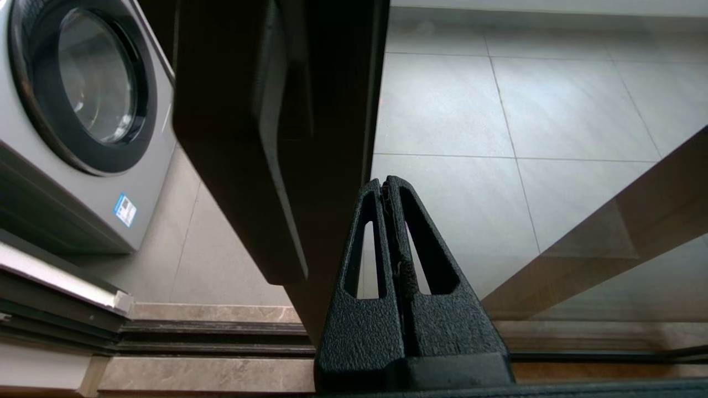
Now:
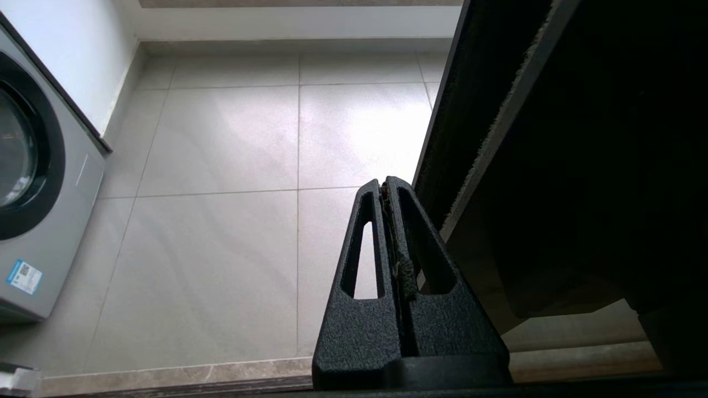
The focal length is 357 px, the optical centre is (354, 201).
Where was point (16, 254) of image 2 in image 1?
[121, 188]
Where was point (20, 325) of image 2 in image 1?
[113, 255]
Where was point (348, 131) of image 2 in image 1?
[417, 100]
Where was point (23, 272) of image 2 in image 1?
[124, 205]
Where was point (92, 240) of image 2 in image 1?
[175, 183]
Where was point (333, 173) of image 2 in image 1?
[403, 139]
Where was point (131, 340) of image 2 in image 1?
[211, 278]
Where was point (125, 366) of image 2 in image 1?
[206, 301]
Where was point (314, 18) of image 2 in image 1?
out of view
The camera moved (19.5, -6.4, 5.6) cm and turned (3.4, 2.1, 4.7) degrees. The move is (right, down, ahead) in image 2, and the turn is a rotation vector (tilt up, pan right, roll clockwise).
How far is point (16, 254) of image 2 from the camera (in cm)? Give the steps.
In image 1: (121, 188)
Lens distortion: small
Corrected for the turn = (121, 188) rotated by (-3.4, -2.1, -4.7) degrees = (102, 229)
Shift in x = 102 - 16 = 86 px
Pixels from centre = 102 - 354 = -252 px
Depth = (focal length * move right - pixels from centre * move ahead) / shift = (357 * 19.5 - (-252) * 5.6) / 86 = (6961.5 - (-1411.2)) / 86 = 8372.7 / 86 = 97.4 cm
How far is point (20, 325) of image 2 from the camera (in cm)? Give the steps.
In image 1: (113, 255)
Lens distortion: small
Corrected for the turn = (113, 255) rotated by (-3.4, -2.1, -4.7) degrees = (97, 300)
Shift in x = 97 - 20 = 77 px
Pixels from centre = 97 - 354 = -257 px
Depth = (focal length * move right - pixels from centre * move ahead) / shift = (357 * 19.5 - (-257) * 5.6) / 77 = (6961.5 - (-1439.2)) / 77 = 8400.7 / 77 = 109.1 cm
